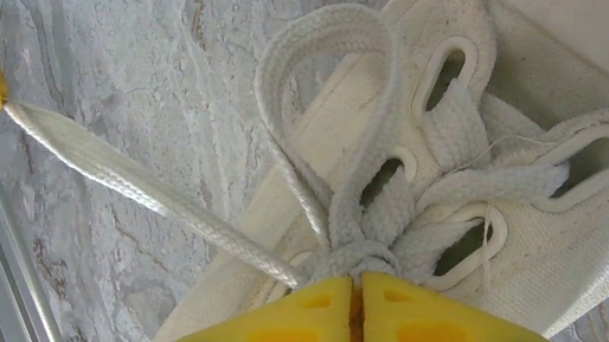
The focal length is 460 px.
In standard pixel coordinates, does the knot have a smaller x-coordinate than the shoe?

yes

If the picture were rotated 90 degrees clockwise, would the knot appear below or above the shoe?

above

